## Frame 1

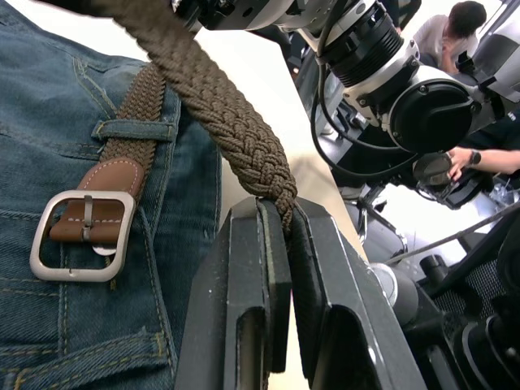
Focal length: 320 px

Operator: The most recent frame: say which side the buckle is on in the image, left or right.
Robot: left
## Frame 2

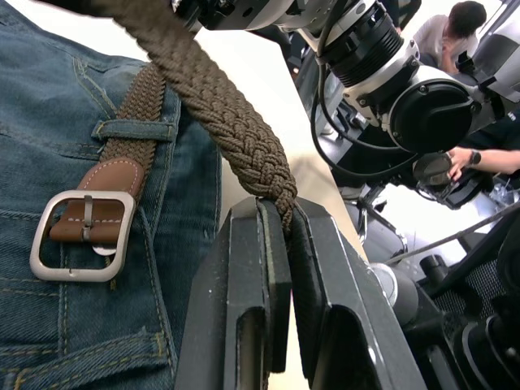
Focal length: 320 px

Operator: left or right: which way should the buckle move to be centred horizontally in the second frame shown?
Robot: right
